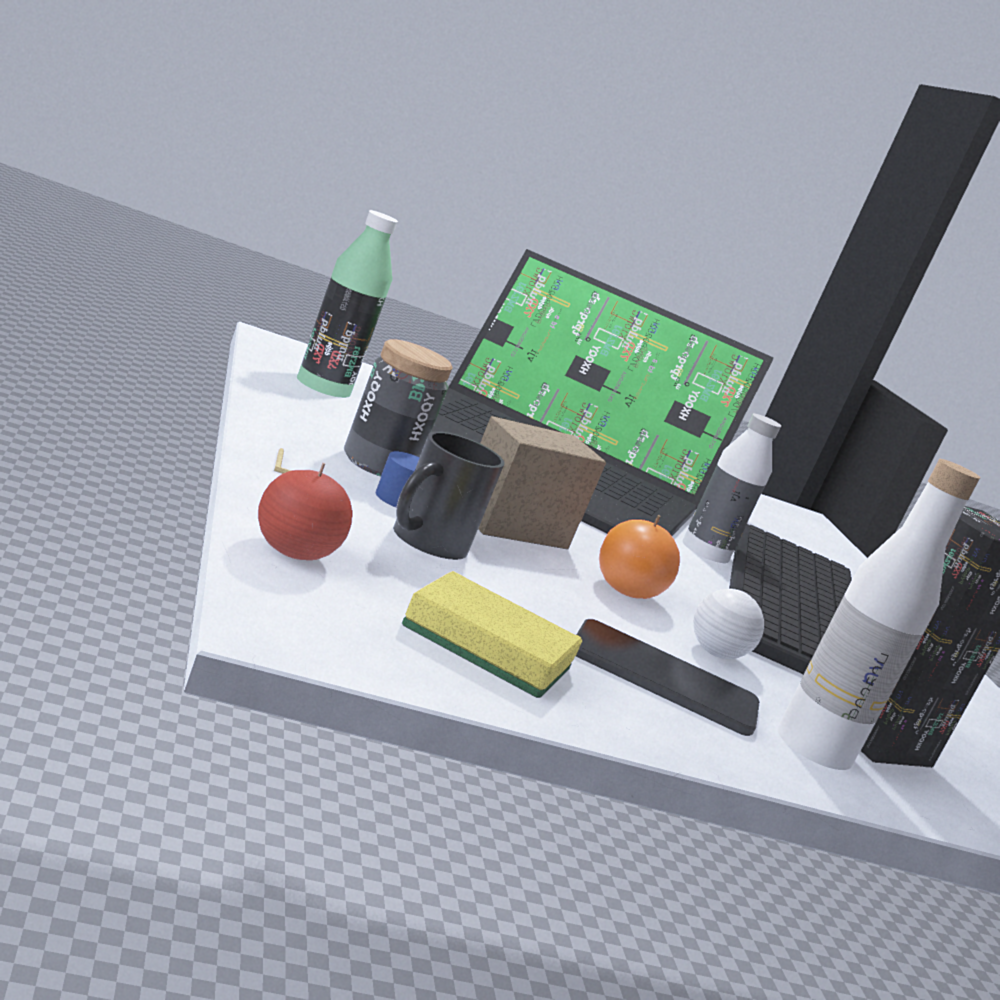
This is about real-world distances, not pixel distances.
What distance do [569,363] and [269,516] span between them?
2.194 feet

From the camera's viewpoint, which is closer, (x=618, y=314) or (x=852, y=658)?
(x=852, y=658)

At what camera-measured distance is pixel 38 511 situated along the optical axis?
2444mm

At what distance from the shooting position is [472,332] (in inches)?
221.92

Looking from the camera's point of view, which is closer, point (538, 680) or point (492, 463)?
point (538, 680)

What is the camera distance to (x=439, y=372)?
3.693ft

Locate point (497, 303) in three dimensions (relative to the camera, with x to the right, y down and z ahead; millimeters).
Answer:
(-3, -232, 1520)

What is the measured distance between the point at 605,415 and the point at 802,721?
602 mm

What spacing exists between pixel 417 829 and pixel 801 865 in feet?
2.499

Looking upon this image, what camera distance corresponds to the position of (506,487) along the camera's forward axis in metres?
1.098

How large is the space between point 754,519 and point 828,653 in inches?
23.85

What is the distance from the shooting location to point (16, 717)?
1821 millimetres

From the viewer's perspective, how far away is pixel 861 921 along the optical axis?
2186 mm

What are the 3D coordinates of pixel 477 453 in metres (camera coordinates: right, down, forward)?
(-0.018, -0.038, 1.056)

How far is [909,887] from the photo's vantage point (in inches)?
93.15

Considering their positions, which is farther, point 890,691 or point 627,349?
point 627,349

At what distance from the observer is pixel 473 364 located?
150.2 cm
